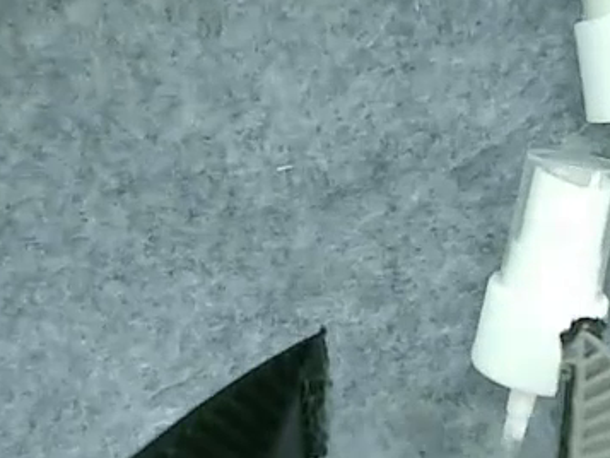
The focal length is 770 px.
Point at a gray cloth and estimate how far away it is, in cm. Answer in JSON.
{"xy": [163, 105], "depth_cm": 15.1}
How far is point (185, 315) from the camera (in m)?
0.166
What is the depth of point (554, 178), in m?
0.134
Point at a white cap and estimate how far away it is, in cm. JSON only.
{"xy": [545, 287], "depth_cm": 13.6}
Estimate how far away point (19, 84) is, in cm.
15.3
